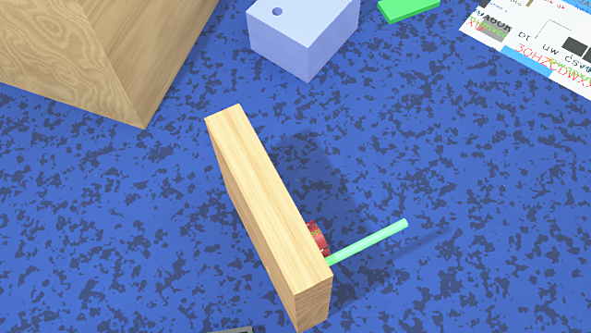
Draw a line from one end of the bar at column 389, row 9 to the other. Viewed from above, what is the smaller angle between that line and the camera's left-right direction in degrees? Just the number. 24
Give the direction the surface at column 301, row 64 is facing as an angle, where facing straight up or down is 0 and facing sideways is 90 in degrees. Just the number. 90
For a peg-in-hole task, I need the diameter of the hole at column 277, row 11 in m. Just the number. 0.011
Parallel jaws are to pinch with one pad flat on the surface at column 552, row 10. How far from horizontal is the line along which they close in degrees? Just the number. 90
